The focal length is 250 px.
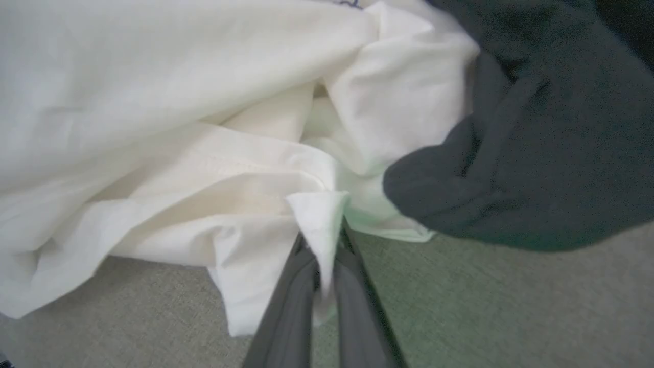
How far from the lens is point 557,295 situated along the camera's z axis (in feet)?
0.345

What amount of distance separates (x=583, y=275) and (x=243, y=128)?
0.547ft

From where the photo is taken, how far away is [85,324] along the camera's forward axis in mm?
118

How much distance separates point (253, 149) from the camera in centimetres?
11.0

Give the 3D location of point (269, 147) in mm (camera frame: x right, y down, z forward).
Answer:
(-24, -16, 110)

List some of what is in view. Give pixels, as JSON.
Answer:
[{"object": "white fabric", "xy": [319, 220]}]

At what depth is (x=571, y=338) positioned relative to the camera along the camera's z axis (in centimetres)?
10.2

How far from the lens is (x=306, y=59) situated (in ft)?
0.339

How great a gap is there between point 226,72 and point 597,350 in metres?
0.197

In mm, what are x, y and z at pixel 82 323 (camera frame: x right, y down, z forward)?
(-120, 69, 118)

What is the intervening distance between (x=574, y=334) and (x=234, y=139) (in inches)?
6.73

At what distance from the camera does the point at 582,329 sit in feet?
0.335

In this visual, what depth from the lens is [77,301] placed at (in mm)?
120

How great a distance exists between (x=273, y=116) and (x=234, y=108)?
18 millimetres

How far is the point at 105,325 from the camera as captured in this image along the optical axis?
11.7 cm
